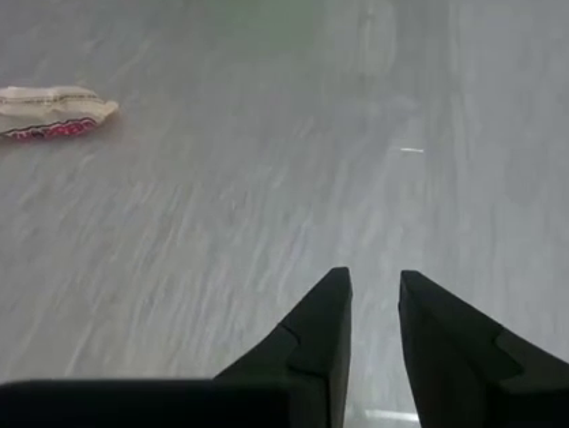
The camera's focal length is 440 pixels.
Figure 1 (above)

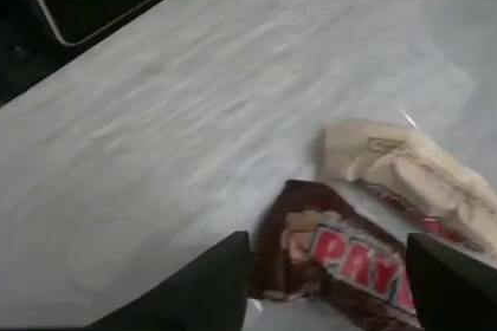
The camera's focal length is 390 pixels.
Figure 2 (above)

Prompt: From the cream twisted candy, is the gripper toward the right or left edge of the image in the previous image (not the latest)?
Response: right

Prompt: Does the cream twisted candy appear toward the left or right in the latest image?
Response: right

